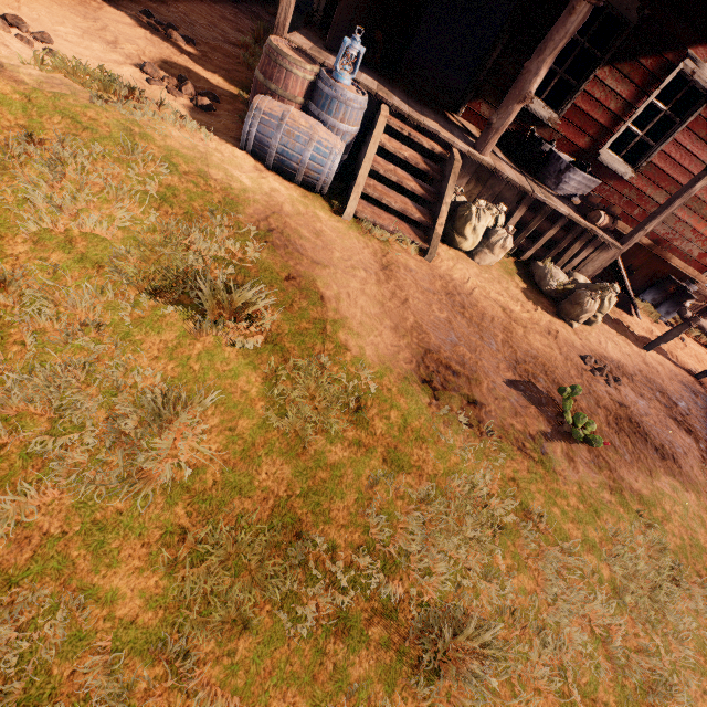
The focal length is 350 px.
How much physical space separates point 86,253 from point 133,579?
2.06m

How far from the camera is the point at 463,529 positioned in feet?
8.50

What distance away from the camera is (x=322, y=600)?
6.84ft

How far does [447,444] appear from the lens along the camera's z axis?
116 inches

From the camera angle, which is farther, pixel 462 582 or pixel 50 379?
pixel 462 582

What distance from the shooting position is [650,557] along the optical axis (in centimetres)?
325

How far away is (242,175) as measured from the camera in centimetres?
356

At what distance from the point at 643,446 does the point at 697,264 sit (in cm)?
664

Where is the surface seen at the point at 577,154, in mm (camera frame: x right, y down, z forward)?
(4267, -3803, 6742)

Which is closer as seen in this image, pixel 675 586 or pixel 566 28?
pixel 675 586

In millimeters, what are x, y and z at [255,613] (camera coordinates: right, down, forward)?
(-549, 1460, 1984)

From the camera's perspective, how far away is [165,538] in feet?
6.54

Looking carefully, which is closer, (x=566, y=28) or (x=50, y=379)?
(x=50, y=379)

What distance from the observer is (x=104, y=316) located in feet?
7.59

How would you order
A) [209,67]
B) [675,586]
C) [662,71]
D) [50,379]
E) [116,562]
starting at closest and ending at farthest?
[116,562] → [50,379] → [675,586] → [209,67] → [662,71]

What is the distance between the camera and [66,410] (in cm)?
200

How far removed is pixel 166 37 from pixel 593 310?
7214 millimetres

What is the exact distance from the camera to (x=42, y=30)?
3.58m

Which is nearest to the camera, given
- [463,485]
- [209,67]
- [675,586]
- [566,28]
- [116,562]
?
[116,562]

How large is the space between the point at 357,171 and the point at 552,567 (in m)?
4.56

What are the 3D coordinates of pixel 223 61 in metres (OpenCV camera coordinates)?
(-1.93, -4.36, 5.27)

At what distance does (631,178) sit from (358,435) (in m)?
8.06

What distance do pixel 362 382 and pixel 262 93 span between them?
3.56 m
